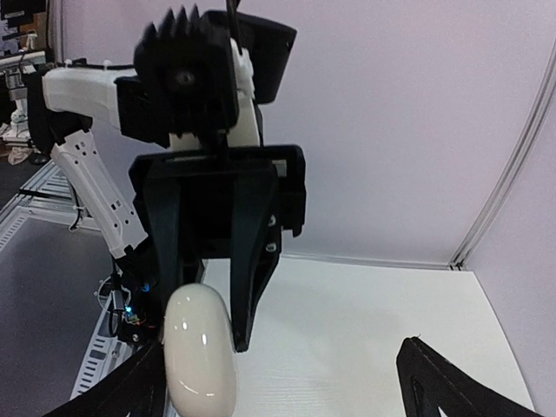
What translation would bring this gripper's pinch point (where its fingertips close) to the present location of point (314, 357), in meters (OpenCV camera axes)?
(0.058, 0.204, 0.369)

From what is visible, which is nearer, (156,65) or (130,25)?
(156,65)

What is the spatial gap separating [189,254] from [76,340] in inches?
16.79

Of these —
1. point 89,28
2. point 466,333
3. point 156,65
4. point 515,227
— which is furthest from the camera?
point 515,227

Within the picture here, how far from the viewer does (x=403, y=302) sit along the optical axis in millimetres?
585

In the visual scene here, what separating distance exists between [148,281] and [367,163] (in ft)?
1.520

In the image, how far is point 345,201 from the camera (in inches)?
25.30

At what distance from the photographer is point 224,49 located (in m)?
0.092

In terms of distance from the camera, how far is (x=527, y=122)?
0.507 meters

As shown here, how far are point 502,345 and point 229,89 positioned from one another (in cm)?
75.6

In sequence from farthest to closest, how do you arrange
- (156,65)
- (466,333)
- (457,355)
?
(466,333) > (457,355) > (156,65)

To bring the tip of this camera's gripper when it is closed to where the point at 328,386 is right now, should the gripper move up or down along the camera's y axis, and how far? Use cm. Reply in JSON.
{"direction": "down", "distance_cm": 23.9}

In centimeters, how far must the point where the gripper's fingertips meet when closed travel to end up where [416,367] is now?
4.5

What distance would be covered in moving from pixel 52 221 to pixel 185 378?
2.439 feet

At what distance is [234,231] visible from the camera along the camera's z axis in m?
0.128

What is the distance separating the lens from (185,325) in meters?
0.085

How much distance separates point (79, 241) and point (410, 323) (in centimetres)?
74.2

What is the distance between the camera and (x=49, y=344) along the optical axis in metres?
0.365

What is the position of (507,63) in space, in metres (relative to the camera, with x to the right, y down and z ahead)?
(0.477, -0.300, 0.440)

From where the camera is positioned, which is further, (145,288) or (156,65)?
(145,288)

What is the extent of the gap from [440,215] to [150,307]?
0.680 meters

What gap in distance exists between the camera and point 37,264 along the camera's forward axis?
485 millimetres

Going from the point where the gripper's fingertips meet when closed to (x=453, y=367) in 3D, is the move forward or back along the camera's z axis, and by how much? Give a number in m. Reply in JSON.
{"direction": "back", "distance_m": 0.026}

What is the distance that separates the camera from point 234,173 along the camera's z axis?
0.475 ft

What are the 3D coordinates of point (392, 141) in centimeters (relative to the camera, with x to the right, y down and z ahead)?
(22.7, -13.4, 55.8)

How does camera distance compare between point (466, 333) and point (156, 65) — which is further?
point (466, 333)

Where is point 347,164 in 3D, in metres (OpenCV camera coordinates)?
(0.140, -0.088, 0.591)
